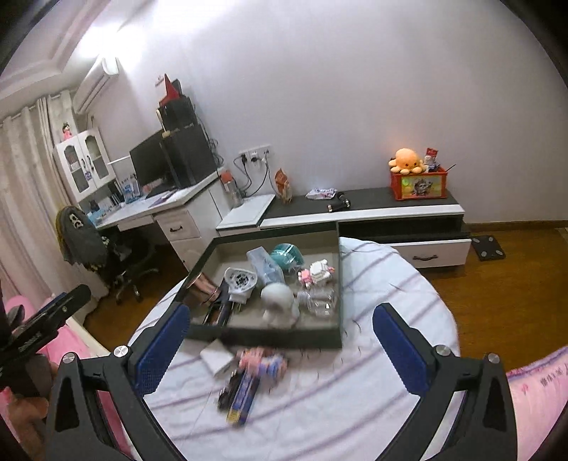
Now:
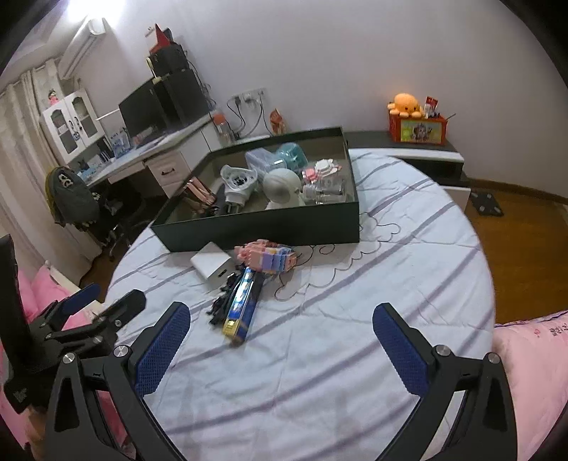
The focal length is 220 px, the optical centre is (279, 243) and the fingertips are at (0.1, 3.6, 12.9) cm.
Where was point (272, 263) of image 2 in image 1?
[266, 373]
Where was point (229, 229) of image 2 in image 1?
[232, 333]
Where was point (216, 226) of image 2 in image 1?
[221, 330]
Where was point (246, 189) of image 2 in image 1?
[247, 291]
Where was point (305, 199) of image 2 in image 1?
[298, 304]
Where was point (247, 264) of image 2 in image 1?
[246, 371]
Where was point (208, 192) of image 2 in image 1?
[213, 286]
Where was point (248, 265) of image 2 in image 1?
[247, 371]
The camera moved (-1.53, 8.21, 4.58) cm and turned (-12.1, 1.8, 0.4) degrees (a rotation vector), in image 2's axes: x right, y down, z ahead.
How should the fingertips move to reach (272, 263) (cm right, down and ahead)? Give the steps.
In image 1: (266, 373)
Lens distortion: too large to triangulate
Depth by eye ≈ 20.6 cm
Right of the camera = (x − centre x) × depth ÷ focal length = (272 − 279) × 20.6 ÷ 220 = -0.7 cm
Down from the camera = (y − centre y) × depth ÷ focal length = (263 − 243) × 20.6 ÷ 220 = 1.9 cm
From the fingertips = (right, down, depth) − fingertips = (-0.7, 1.9, 20.6) − (0.1, 3.6, 12.9) = (-0.8, -1.7, 7.7) cm
If I closed now, would that point be between the fingertips? no
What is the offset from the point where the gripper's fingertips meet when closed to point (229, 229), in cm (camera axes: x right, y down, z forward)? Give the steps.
In image 1: (232, 333)
Lens distortion: too large to triangulate
Depth by eye ≈ 25.1 cm
Right of the camera = (x − centre x) × depth ÷ focal length = (229 − 279) × 25.1 ÷ 220 = -5.7 cm
Down from the camera = (y − centre y) × depth ÷ focal length = (229 − 243) × 25.1 ÷ 220 = -1.6 cm
From the fingertips = (right, down, depth) − fingertips = (-5.7, -1.6, 25.1) − (0.1, 3.6, 12.9) = (-5.8, -5.2, 12.2) cm
If I closed now, would that point be between the fingertips? no
